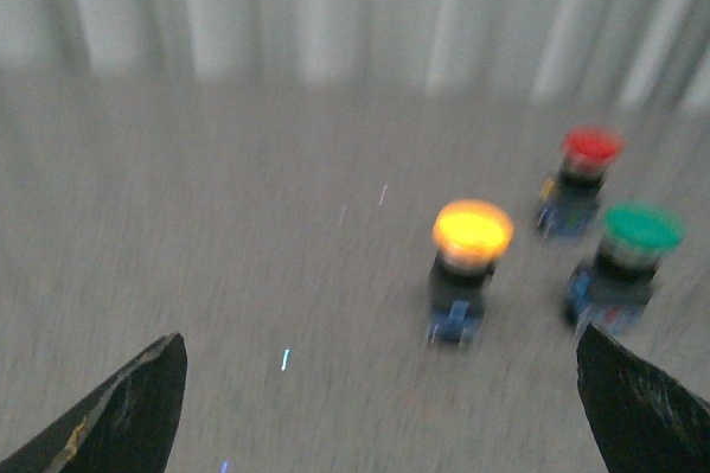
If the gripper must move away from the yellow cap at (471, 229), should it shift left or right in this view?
left
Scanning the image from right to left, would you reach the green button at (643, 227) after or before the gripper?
before
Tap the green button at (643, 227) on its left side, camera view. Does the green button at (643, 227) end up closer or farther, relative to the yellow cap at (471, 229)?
farther
